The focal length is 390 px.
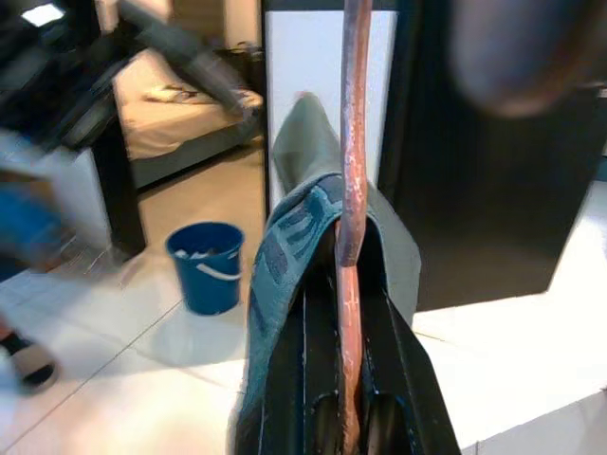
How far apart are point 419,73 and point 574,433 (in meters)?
0.979

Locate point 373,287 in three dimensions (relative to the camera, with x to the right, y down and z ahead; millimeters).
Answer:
(15, 14, 81)

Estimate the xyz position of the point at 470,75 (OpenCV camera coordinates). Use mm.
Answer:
(422, -373, 961)

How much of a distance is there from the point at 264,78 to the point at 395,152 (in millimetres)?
393

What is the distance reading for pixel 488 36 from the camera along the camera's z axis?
0.929 meters

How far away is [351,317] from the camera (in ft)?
0.234

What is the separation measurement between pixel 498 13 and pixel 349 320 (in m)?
1.086

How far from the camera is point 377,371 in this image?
0.217ft

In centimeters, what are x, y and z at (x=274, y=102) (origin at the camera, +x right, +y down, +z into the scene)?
(-7.7, -31.6, 100.7)

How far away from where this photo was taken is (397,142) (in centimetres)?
98.8

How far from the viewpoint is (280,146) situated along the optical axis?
0.199 meters

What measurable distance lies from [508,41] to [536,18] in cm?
7.9

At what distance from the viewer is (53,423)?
1006 mm

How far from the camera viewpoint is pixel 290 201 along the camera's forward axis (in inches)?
4.14

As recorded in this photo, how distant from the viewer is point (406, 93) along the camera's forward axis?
944 mm

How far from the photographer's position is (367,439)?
0.067m

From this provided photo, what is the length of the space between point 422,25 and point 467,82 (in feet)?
0.627
